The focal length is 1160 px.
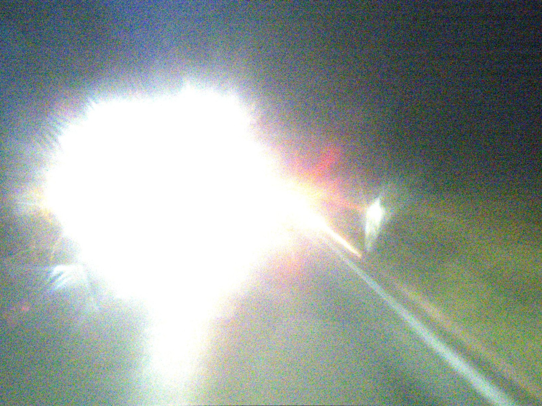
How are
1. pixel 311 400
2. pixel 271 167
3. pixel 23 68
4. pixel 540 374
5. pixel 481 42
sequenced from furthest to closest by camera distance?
pixel 23 68
pixel 481 42
pixel 271 167
pixel 540 374
pixel 311 400

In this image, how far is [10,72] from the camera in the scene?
156ft

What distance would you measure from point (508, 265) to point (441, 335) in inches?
247

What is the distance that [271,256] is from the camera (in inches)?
1115

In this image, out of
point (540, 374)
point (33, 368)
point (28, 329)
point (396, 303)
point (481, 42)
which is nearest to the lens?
point (540, 374)

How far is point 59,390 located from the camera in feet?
28.1

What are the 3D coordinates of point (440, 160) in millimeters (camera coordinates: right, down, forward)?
(6631, -1657, 45318)

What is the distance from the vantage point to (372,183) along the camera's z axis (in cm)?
2622

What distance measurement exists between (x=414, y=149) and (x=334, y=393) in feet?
147

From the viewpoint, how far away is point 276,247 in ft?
92.4

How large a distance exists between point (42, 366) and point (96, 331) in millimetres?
2458

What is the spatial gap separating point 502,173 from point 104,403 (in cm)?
2673

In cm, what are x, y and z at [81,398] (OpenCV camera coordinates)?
(-132, 135, 808)

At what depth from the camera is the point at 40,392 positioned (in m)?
8.54

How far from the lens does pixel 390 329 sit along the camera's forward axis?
12285 millimetres

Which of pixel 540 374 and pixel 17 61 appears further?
pixel 17 61

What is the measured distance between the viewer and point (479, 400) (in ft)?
27.7

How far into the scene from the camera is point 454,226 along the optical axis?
26305mm

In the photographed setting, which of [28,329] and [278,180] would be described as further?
[278,180]

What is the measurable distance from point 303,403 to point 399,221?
18283mm

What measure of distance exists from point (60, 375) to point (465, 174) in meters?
31.1

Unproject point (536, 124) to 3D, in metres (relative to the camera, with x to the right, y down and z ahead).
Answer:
(8.09, -2.38, 35.36)

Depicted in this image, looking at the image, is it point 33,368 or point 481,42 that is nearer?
point 33,368
